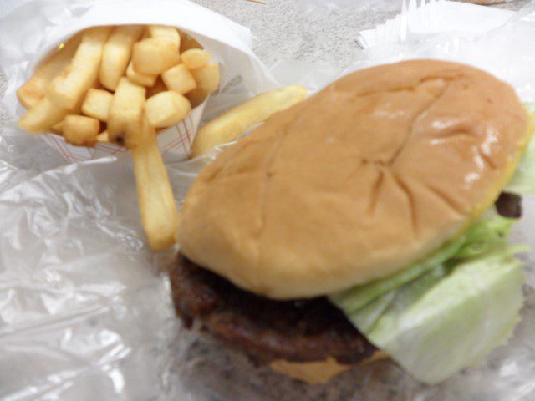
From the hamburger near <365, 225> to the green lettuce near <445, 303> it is 3 centimeters.
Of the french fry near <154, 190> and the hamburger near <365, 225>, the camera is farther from the french fry.
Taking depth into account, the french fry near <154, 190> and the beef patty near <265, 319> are 9 centimeters apart.
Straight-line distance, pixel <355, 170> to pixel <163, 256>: 10 centimeters.
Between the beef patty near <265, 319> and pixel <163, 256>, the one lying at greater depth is pixel <163, 256>.
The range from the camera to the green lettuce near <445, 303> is 22 centimeters.
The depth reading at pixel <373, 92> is 25 centimeters.
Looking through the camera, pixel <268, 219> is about 22 centimeters away.
